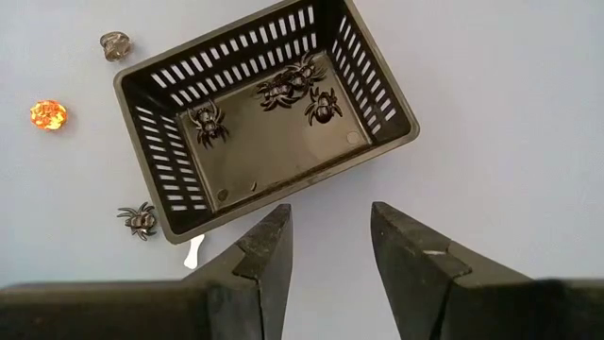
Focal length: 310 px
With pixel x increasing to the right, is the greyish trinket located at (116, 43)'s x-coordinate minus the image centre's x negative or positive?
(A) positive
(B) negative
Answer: B
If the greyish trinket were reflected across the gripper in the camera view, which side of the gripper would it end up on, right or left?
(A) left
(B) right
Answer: B
